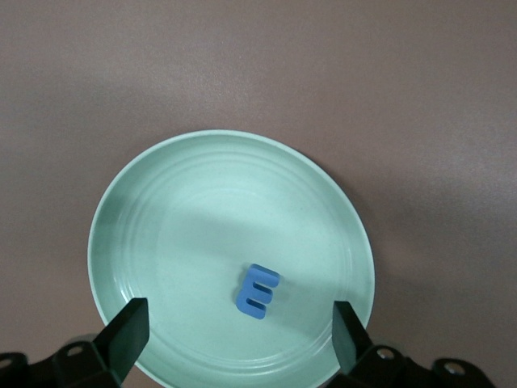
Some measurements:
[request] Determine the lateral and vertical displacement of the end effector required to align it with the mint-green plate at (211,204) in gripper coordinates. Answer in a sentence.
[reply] To center the mint-green plate at (211,204) on the tool axis, the gripper moves 2.6 centimetres to the left and 5.1 centimetres up.
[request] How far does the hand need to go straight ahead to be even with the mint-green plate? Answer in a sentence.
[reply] The gripper's remaining advance to be level with the mint-green plate is 6.9 centimetres.
